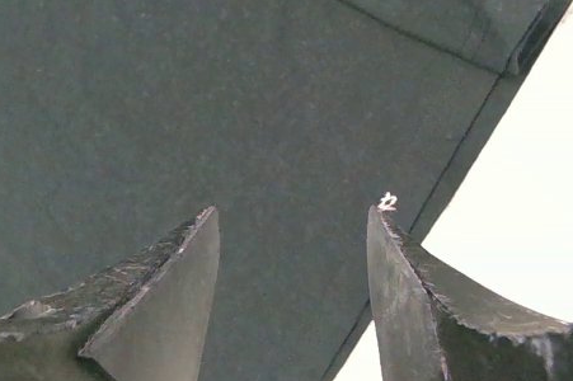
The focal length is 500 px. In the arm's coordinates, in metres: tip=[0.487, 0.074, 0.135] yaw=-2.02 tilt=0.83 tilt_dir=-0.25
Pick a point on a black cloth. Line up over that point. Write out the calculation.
Black cloth: pixel (139, 41)
Going straight down, the gripper lands at: (348, 178)
Gap right in the image ≈ -0.120 m
Gap up in the image ≈ 0.076 m
Image right, in the arm's axes = (cos(yaw), sin(yaw)) = (cos(-2.02), sin(-2.02)) = (-0.434, -0.901)
Image up, in the arm's axes = (-sin(yaw), cos(yaw)) = (0.901, -0.434)
Move = gap right · image right + gap up · image up = -0.120 · (-0.434, -0.901) + 0.076 · (0.901, -0.434) = (0.121, 0.075) m
Target = tip + move = (0.487, 0.074) + (0.121, 0.075) = (0.608, 0.149) m
Length of the move = √(0.121² + 0.075²) = 0.142 m
Lined up before moving (within 0.02 m)? 0.142 ≥ 0.02, so no
